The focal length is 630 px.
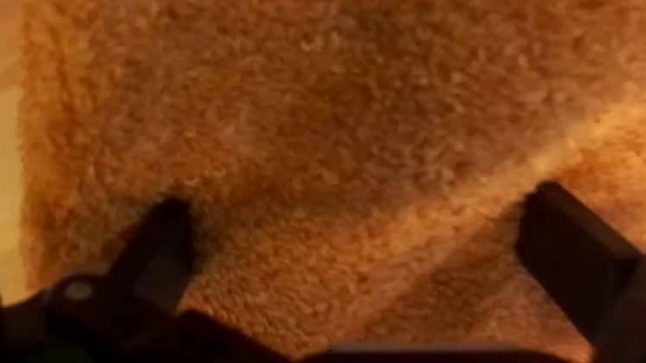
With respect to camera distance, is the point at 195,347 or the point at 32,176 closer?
the point at 195,347

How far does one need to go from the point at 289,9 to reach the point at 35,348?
77mm

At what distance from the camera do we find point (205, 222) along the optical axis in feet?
0.48

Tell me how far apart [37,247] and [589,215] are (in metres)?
0.12

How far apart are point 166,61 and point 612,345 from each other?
0.09 metres

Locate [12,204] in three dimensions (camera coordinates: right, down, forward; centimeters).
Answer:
(-7.3, 0.6, 14.3)

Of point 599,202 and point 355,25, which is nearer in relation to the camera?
point 355,25

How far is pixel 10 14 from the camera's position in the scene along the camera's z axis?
0.12 metres

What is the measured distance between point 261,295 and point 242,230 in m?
0.02

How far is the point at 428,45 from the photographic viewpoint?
12.8 centimetres

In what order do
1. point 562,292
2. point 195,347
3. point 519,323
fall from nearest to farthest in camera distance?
point 195,347, point 562,292, point 519,323

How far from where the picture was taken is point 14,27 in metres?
0.12

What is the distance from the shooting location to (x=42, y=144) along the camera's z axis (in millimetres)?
130

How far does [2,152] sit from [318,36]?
76 millimetres

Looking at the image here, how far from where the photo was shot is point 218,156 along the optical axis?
0.14m

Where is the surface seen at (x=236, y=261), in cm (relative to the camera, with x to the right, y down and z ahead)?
(-2.1, 1.9, 15.1)

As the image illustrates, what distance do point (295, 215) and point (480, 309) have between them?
0.06 metres

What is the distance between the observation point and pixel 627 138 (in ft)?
0.49

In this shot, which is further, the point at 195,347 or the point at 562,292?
the point at 562,292

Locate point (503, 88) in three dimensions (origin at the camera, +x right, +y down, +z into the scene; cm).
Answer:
(3.6, -1.9, 13.3)

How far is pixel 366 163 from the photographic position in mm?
139

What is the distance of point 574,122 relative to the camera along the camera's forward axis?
142 millimetres

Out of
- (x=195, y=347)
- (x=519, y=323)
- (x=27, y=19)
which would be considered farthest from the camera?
(x=519, y=323)
